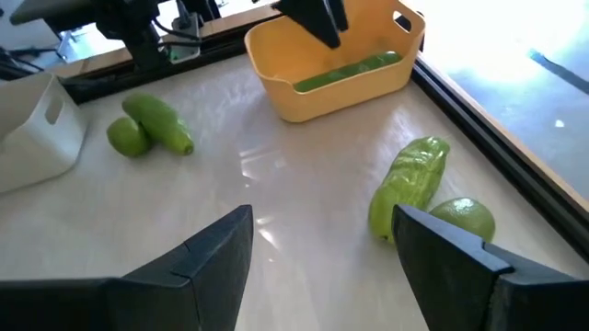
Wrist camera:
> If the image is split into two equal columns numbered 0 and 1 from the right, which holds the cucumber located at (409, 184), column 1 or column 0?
column 0
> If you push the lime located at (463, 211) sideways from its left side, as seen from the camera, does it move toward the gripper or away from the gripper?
away from the gripper
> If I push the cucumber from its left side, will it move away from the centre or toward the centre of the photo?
away from the centre
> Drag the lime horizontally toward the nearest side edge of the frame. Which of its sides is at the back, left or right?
left
